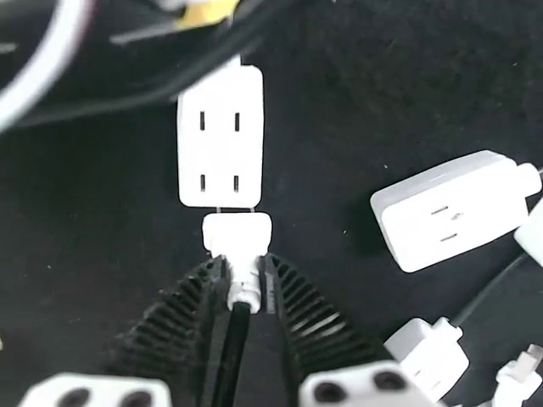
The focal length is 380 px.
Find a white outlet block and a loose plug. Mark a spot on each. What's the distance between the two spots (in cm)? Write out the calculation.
White outlet block: at (219, 140), depth ~ 13.4 cm
Loose plug: at (428, 352), depth ~ 17.6 cm
Gap across the image ~ 12.8 cm
Depth gap = 17.6 - 13.4 = 4.2 cm
Total distance = sqrt(gap across the image**2 + depth gap**2) = sqrt(12.8**2 + 4.2**2) = 13.5 cm
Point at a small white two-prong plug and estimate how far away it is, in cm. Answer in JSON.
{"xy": [237, 238], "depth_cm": 13.2}
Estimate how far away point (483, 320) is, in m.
0.186
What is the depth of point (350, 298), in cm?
18.3
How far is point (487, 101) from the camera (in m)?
0.137
